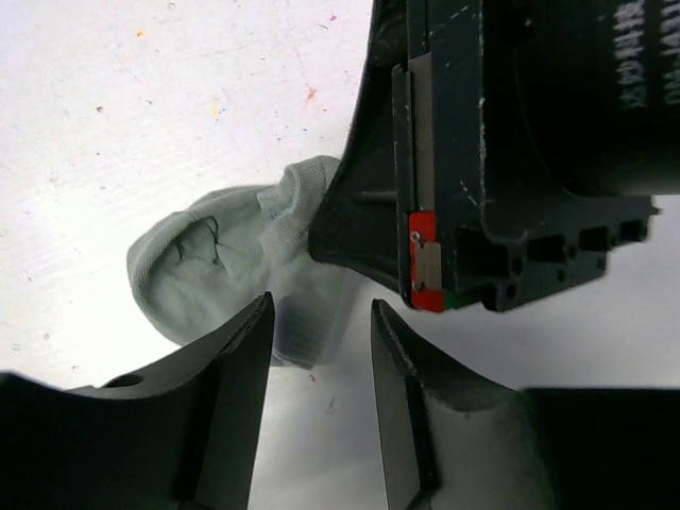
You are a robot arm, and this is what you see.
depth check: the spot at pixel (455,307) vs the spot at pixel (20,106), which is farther the spot at pixel (20,106)
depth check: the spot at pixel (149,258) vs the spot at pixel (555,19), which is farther the spot at pixel (149,258)
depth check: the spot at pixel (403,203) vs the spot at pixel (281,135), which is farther the spot at pixel (281,135)
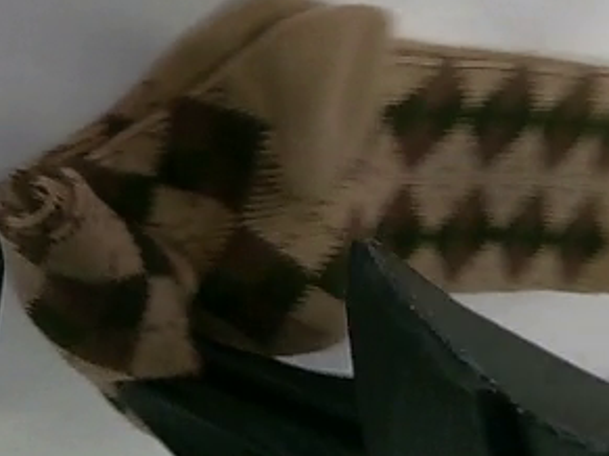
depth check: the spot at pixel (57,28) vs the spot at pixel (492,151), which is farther the spot at pixel (492,151)
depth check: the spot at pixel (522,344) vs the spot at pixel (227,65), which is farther the spot at pixel (227,65)
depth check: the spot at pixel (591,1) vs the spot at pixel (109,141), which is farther the spot at pixel (591,1)
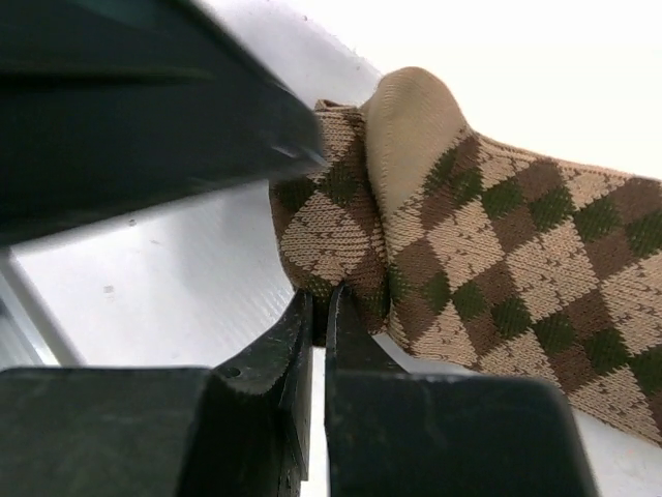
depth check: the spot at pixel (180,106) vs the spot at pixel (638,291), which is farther the spot at pixel (638,291)
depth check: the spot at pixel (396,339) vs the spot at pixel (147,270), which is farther the spot at pixel (147,270)
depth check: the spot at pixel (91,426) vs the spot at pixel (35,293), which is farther the spot at pixel (35,293)
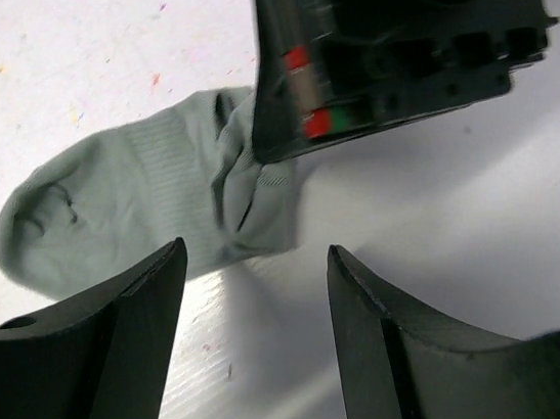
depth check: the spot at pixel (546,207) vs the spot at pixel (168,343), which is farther the spot at pixel (546,207)
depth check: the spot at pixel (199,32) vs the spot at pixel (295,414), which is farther the spot at pixel (199,32)
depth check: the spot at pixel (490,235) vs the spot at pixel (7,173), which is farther the spot at pixel (7,173)
